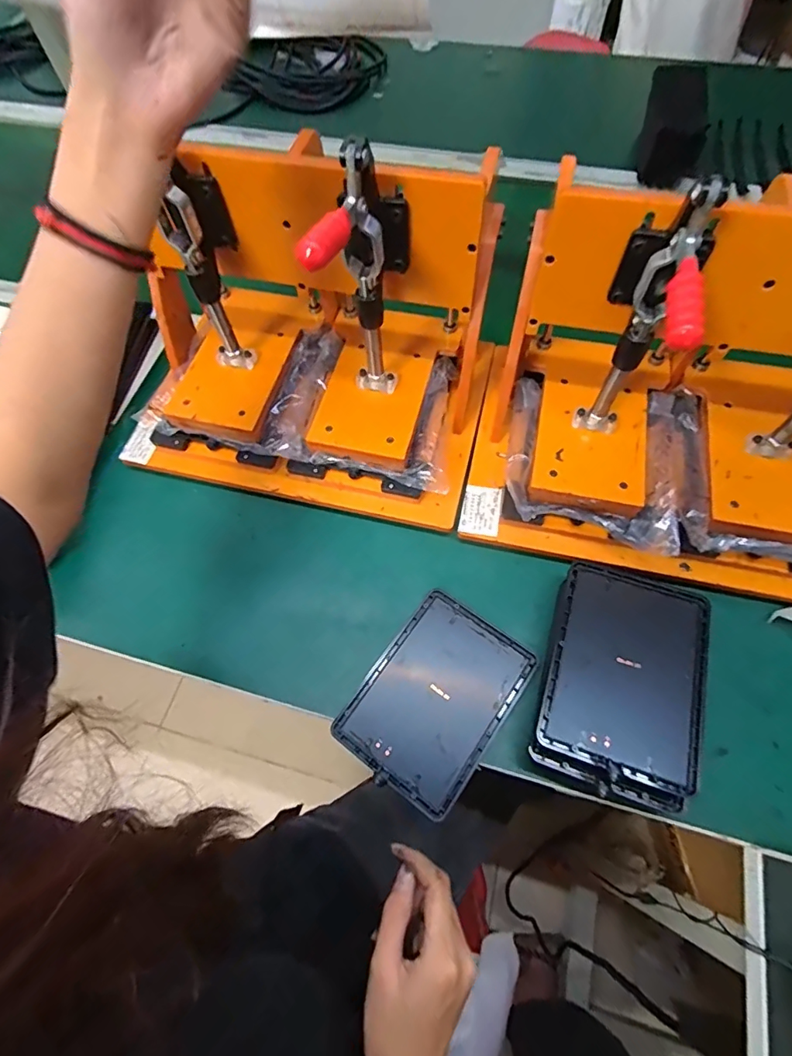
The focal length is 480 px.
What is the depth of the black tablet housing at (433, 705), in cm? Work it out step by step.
Edges: (490, 625), (379, 783)
Physical size ≈ 17.3 cm
Size in pixels = √((490 − 379)² + (783 − 625)²) = 193 px
Distance = focal length × physical size / size in pixels = 480 × 17.3 / 193 = 43.0 cm
